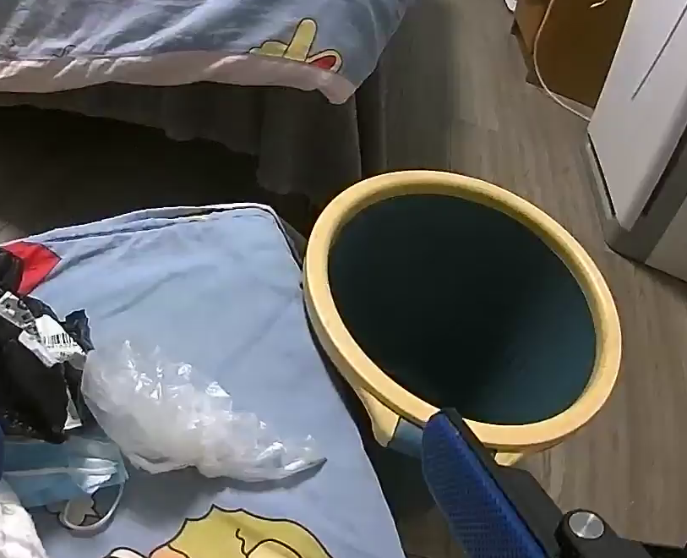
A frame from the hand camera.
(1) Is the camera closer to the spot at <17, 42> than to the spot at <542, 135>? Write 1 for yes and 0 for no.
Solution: 1
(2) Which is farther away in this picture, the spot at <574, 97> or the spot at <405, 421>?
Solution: The spot at <574, 97>.
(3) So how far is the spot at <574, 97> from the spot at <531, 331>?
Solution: 113.4 centimetres.
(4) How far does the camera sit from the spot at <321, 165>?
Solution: 61.3 centimetres.
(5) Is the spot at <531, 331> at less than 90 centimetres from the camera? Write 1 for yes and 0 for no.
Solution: 1
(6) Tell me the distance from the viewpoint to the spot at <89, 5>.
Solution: 48.9 centimetres.
